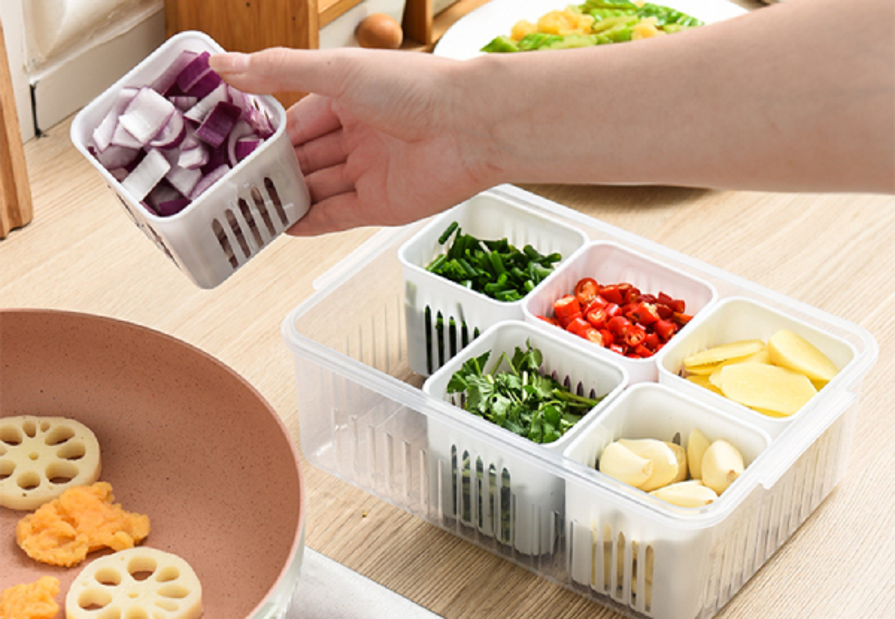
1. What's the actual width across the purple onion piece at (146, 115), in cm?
2.2
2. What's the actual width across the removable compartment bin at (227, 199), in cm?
7.8
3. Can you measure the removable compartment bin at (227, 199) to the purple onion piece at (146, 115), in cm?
5.1
